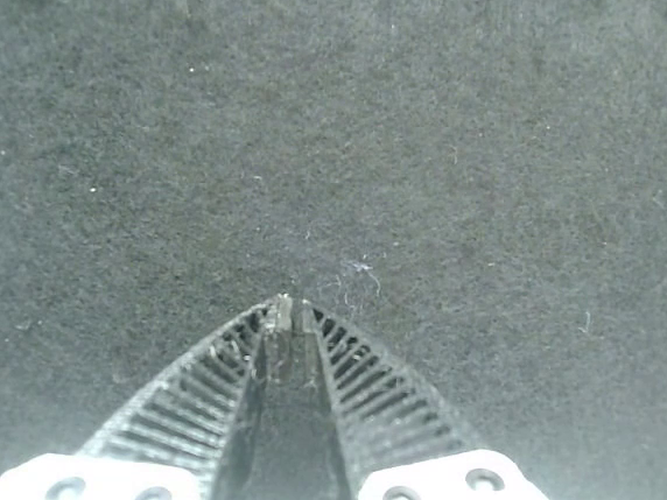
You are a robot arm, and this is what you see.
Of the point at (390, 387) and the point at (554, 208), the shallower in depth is the point at (390, 387).
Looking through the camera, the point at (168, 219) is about 15.2 centimetres away.
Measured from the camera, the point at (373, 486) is 7.7 centimetres away.
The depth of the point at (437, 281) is 15.4 centimetres.
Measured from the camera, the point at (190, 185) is 15.3 centimetres away.
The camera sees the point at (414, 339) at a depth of 15.3 centimetres.
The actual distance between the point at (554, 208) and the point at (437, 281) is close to 4.1 centimetres.
